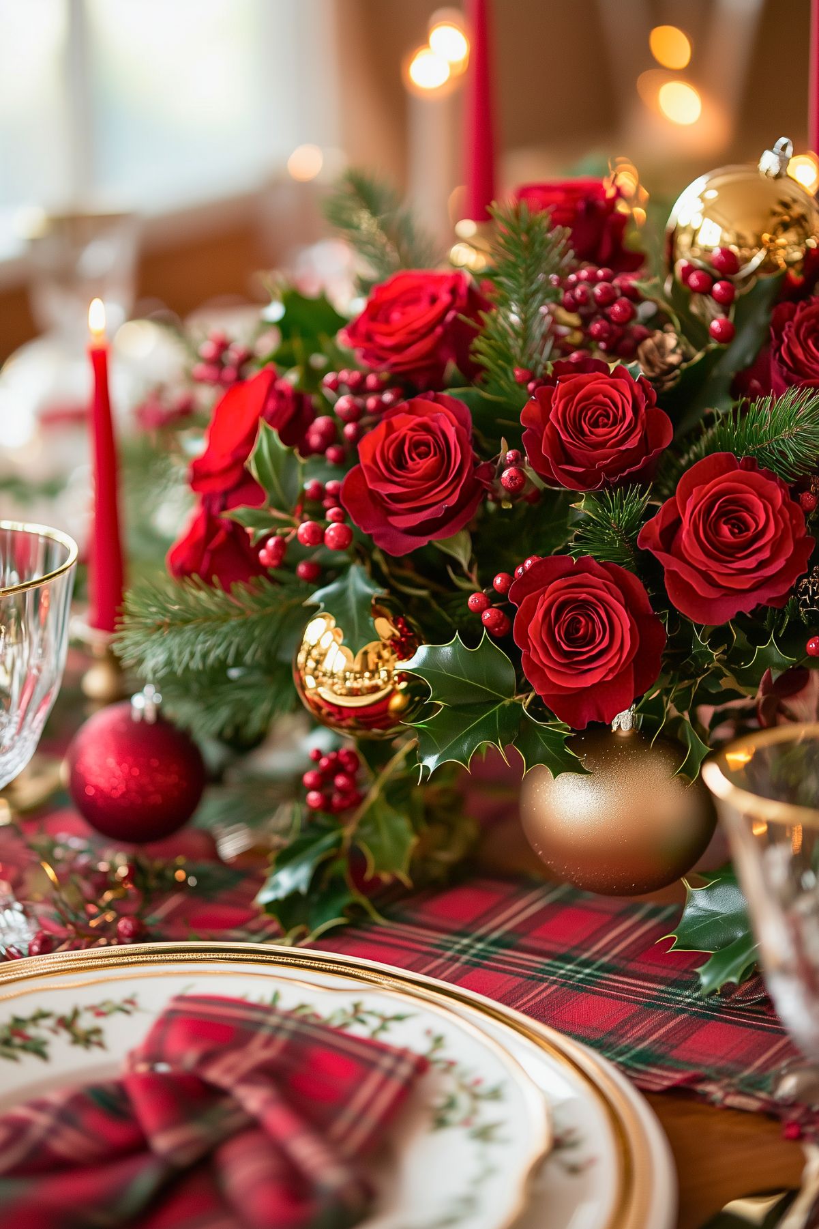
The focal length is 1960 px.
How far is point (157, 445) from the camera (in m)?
1.190
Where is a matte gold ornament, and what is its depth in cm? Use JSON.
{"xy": [616, 815], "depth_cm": 82.8}
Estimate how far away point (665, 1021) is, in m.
0.793
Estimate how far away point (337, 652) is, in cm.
85.9
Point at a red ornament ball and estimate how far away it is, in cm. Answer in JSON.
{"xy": [134, 774], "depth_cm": 94.1}
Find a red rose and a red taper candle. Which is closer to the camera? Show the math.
Red rose: at (728, 540), depth: about 77.9 cm
Red taper candle: at (103, 488), depth: about 98.0 cm
Comparison: 77.9 < 98.0
Closer to the camera: red rose
